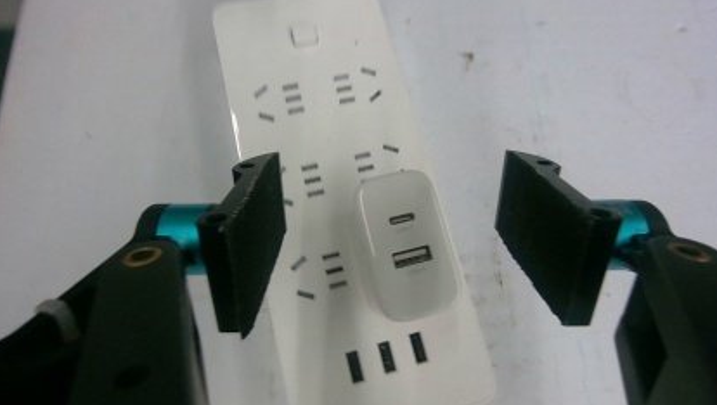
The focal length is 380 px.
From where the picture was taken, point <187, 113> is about 8.1 in away.
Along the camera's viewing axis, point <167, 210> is 3.4 in out.
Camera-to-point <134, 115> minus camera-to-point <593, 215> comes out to 5.1 in.
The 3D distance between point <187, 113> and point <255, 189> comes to 5.6 in.
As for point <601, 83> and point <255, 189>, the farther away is point <601, 83>.
